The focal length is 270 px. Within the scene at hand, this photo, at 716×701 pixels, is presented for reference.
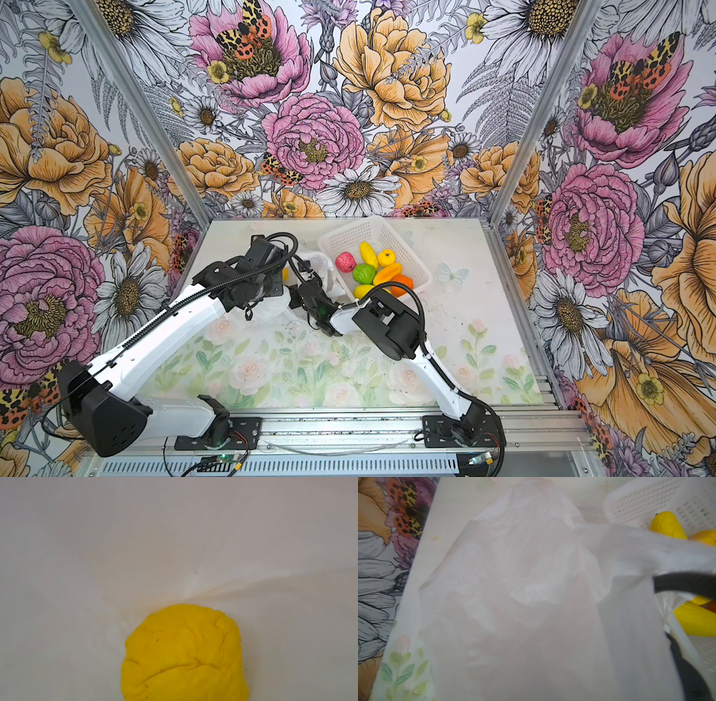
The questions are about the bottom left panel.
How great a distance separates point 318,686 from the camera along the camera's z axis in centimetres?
14.1

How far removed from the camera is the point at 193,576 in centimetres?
23.0

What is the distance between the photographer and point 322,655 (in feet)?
0.504

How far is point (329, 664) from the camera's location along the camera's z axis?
14.8 cm

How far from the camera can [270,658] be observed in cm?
16.9

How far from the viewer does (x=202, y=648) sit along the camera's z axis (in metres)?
0.141

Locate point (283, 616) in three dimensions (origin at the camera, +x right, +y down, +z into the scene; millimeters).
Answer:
(77, 20, 188)

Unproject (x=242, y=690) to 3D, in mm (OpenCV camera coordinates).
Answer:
(35, 52, 138)

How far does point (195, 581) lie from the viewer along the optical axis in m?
0.228

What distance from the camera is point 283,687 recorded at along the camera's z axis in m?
0.149

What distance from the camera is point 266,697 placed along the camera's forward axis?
149 millimetres

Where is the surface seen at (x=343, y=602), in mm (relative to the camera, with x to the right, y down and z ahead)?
(115, 9, 178)

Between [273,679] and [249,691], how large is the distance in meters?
0.024

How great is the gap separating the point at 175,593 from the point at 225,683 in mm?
107
